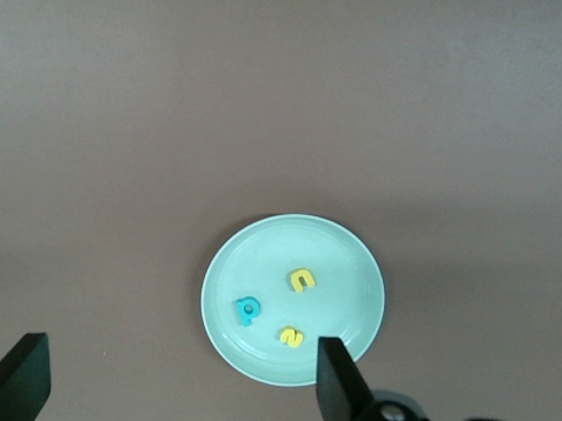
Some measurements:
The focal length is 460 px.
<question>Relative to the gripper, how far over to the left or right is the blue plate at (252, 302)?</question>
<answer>5.3 cm right</answer>
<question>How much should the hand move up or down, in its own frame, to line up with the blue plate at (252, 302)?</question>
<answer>11.5 cm down</answer>
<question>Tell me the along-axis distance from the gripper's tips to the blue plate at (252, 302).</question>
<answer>~33.1 cm</answer>
